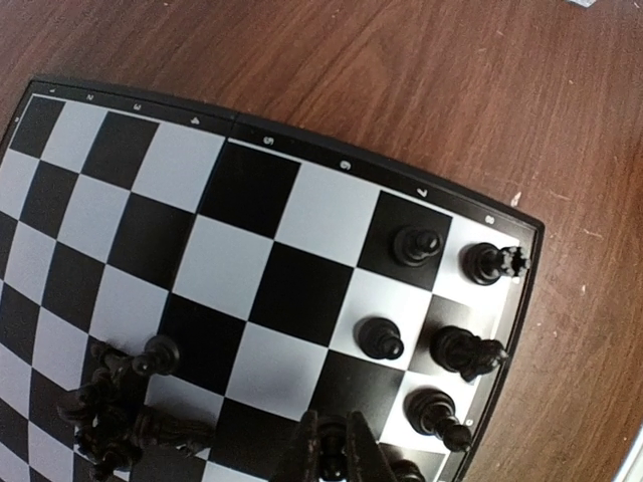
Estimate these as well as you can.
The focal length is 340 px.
please estimate depth for the board
Roughly is fine.

Approximately 122 mm.

What's the camera's distance to the black pawn at column 378, row 336? Roughly is fine.

117 mm or so.

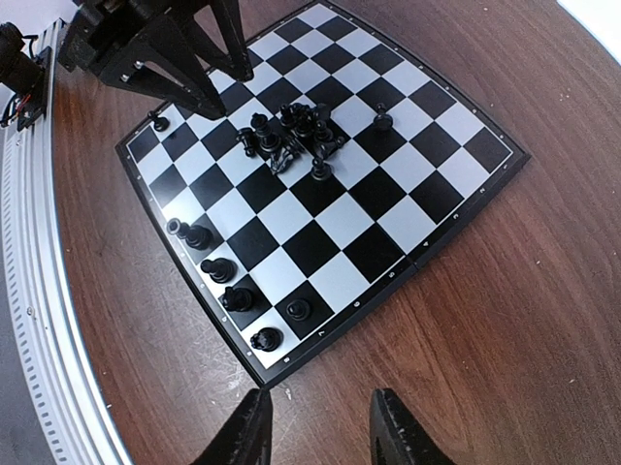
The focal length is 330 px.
please estimate depth for the black pawn at column 220, row 270
Roughly is fine.

Approximately 234 mm.

What's the camera's distance to the board? Roughly is fine.

235 mm or so.

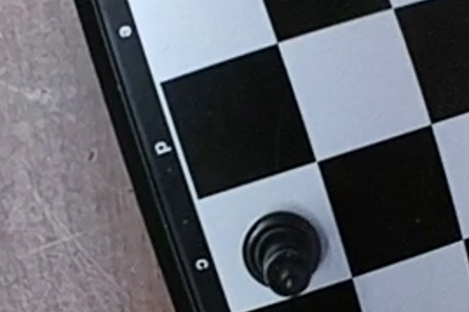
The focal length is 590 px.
please estimate depth for the black pawn at column 279, row 244
Roughly is fine.

Approximately 141 mm.

What's the camera's distance to the black-and-white checkered board? Roughly is fine.

146 mm or so.

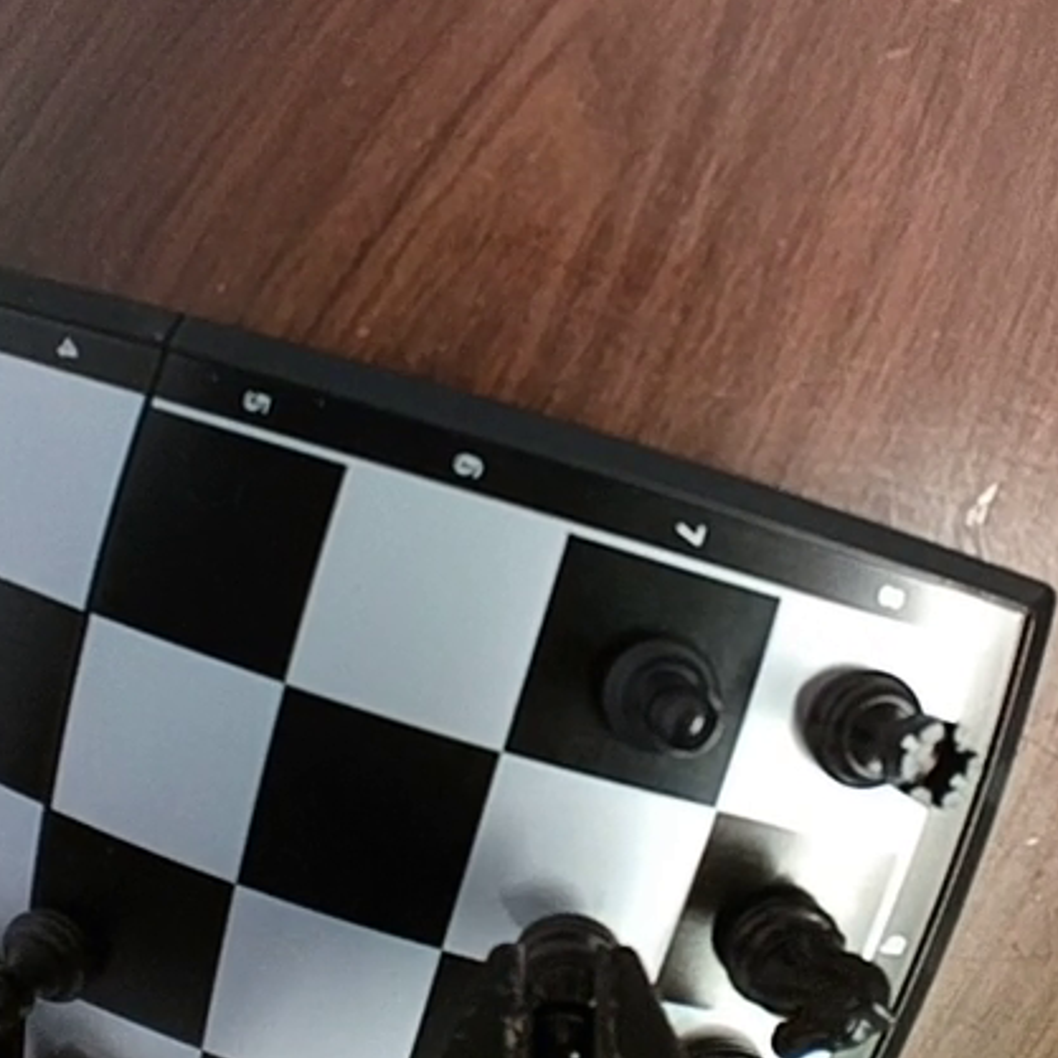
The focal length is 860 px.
please estimate depth for the rounded black knob at column 660, row 686
Roughly is fine.

Approximately 109 mm.

What's the camera's distance to the board? Roughly is fine.

113 mm or so.

